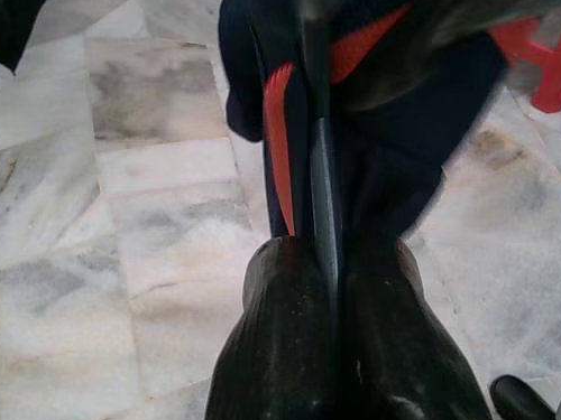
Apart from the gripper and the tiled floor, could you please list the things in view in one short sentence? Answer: There is a dark navy cloth with orange-red stripes, part of a red object, and some black objects at the edges.
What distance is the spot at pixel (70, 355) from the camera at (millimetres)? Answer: 861 millimetres
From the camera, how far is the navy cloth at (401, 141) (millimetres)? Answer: 113 millimetres
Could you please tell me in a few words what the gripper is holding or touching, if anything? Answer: A navy cloth with orange-red stripes
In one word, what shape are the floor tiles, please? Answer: Rectangular
